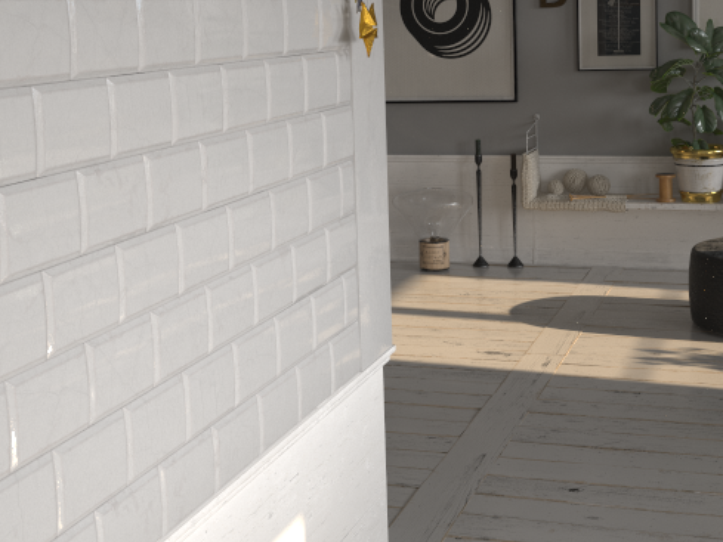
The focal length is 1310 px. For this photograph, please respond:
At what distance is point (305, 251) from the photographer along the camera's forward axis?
8.49ft

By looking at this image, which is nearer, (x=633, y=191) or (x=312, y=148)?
(x=312, y=148)

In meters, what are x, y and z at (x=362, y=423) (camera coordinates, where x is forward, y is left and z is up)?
(3.05, 0.00, -0.35)

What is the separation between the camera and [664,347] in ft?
17.6

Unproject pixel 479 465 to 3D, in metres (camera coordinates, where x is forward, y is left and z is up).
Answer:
(4.08, -0.36, -0.59)

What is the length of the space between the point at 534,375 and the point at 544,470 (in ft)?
3.35

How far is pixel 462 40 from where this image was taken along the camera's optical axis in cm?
702

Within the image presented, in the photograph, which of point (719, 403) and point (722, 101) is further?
point (722, 101)

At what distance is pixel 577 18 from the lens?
22.3ft

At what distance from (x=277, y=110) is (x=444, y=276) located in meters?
4.53

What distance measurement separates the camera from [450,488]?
3904 millimetres

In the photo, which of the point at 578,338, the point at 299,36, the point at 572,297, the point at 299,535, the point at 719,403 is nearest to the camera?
the point at 299,36

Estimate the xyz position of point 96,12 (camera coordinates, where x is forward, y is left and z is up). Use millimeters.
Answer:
(1788, 367, 358)

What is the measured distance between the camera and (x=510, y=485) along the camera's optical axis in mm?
3915

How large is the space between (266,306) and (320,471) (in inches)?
20.6

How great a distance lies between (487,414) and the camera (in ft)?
15.0

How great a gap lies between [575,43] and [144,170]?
524cm

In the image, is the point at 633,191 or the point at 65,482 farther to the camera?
the point at 633,191

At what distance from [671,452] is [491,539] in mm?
885

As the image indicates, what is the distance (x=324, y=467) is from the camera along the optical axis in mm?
2813

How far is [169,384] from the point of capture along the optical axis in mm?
2061

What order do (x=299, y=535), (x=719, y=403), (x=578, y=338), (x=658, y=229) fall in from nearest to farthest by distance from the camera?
(x=299, y=535), (x=719, y=403), (x=578, y=338), (x=658, y=229)

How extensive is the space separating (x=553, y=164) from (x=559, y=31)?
0.71 m
